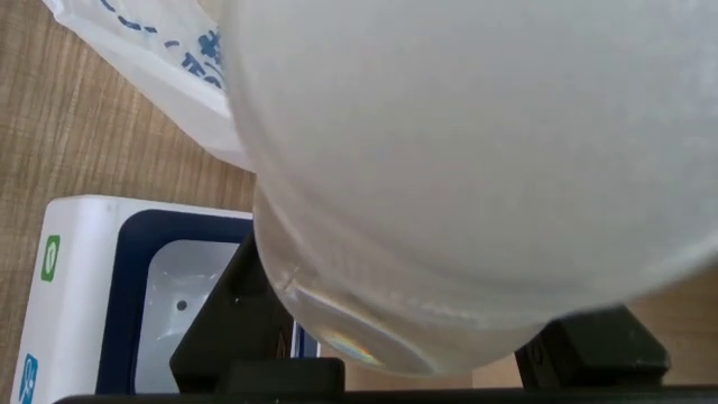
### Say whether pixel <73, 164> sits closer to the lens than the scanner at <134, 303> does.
no

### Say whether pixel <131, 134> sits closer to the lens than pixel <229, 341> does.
no

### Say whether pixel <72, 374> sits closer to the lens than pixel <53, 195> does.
yes

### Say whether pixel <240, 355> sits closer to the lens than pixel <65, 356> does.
yes

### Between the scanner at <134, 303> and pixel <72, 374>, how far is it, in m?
0.026 m

